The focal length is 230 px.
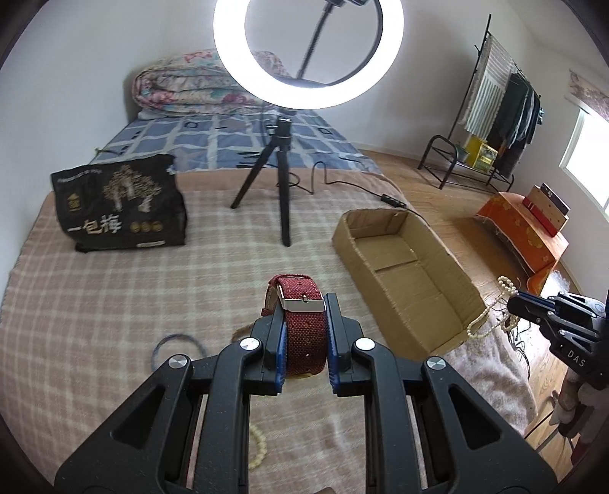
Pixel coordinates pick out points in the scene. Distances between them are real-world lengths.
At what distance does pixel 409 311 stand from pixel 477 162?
2134 millimetres

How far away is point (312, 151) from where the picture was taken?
0.757 m

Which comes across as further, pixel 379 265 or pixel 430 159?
pixel 430 159

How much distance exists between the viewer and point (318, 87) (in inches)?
10.77

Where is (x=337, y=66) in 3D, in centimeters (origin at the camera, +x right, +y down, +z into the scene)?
(22.5, -121.3, 130.0)

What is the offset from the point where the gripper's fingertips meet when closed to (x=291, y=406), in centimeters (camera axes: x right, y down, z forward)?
(-1.5, 14.8, 8.0)

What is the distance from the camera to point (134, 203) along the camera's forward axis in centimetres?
27.4

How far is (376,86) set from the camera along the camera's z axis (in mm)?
1468

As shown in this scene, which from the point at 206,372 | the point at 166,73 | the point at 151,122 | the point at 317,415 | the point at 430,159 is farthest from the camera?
the point at 430,159

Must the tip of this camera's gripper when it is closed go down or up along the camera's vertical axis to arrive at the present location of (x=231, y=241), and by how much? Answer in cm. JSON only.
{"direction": "up", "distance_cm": 3.2}

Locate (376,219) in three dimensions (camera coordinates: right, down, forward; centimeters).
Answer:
(13.1, -3.8, 41.9)

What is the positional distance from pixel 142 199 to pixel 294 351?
1.024 ft

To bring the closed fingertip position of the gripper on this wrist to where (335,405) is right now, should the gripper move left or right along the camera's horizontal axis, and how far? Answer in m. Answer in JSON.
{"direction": "right", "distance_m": 0.035}

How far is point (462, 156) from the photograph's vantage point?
5.354ft

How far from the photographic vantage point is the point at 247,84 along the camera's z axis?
0.233 metres

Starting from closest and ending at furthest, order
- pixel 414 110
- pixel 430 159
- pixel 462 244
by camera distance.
1. pixel 462 244
2. pixel 414 110
3. pixel 430 159

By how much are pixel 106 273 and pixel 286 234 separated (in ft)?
1.018

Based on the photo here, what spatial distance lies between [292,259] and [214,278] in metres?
0.125

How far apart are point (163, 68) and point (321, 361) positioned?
1.136 m

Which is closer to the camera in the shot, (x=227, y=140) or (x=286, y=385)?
(x=286, y=385)

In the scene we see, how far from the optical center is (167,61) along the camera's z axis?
2.132 ft

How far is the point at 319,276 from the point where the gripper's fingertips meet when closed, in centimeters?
22.6

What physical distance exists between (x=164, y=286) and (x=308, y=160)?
54.7 cm

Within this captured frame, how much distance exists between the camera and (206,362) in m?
0.070

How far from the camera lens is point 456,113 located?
5.659 feet

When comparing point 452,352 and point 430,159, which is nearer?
point 452,352

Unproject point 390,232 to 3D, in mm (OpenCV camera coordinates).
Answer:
(172, -16, 453)
